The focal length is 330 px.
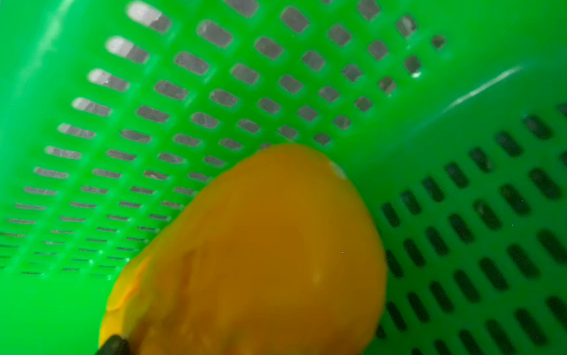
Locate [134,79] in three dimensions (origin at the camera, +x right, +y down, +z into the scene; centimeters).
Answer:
(-3.5, -2.2, 7.3)

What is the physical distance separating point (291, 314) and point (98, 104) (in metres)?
0.065

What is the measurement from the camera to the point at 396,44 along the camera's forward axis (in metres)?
0.085

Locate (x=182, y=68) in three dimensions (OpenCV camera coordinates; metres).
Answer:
(-0.024, -0.024, 0.075)

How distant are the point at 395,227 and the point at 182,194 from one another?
2.58 inches

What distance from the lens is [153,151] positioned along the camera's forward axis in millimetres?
90

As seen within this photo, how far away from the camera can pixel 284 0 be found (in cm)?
7.0

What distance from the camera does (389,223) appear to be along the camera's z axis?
10.6 centimetres

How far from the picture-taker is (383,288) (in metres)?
0.090

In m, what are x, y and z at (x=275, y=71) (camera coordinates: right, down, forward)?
(-0.003, -0.025, 0.083)

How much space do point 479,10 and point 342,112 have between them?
0.120 feet

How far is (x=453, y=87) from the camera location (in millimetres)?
95

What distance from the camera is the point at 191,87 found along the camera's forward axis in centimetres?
8.0

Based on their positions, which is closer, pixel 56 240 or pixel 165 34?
pixel 165 34

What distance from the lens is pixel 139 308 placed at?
82 millimetres

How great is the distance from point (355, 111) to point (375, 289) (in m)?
0.044

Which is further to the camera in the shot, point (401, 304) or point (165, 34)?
point (401, 304)

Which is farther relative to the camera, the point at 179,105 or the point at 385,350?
the point at 385,350

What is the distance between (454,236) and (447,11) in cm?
5.3

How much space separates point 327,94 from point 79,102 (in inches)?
2.50

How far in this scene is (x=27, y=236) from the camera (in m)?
0.098
